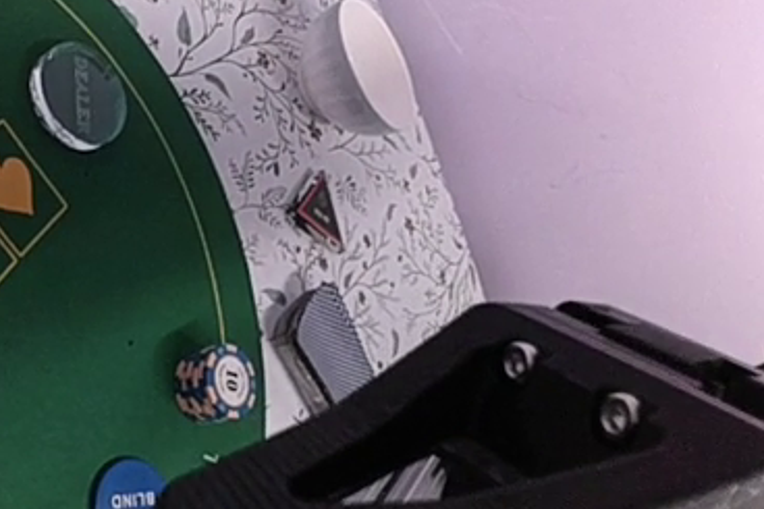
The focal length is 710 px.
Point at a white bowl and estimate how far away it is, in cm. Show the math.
Pixel: (356, 73)
Opposite edges: (332, 9), (374, 134)
Span in the image = √((374 - 332)² + (134 - 9)²) = 132 px
Physical span ≈ 10.3 cm
Depth = focal length · physical span / span in the image = 710 · 10.3 / 132 = 55.4 cm
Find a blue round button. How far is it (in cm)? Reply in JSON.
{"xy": [129, 485], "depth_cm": 33.0}
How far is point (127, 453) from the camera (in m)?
0.34
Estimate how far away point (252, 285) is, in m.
0.46
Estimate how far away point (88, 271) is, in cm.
34.5
